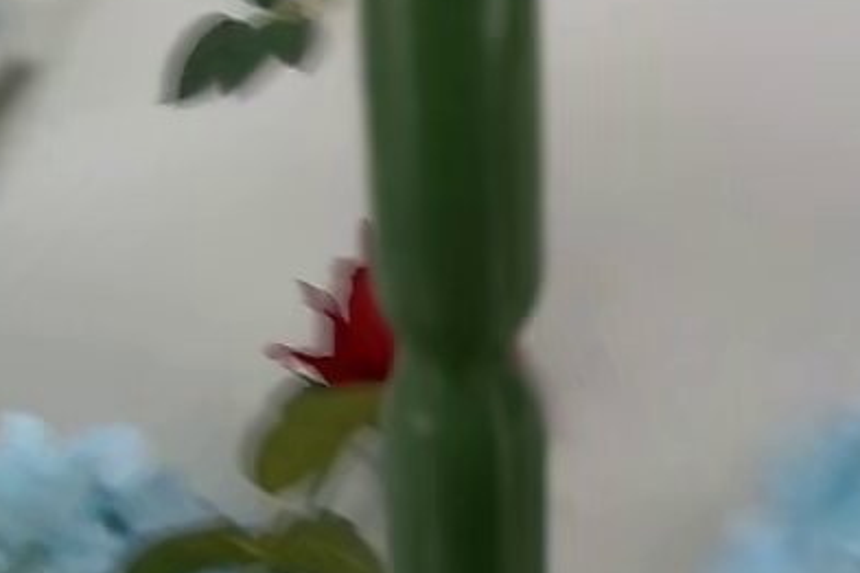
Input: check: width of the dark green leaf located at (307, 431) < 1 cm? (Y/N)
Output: N
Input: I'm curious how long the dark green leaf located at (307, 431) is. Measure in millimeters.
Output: 51 mm
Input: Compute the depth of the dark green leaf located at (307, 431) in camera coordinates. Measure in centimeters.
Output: 29.6 cm
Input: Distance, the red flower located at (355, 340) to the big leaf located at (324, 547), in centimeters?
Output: 7.5 cm
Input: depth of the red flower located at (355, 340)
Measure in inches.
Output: 12.2 in
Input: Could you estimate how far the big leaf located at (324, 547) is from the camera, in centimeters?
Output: 30.5 cm
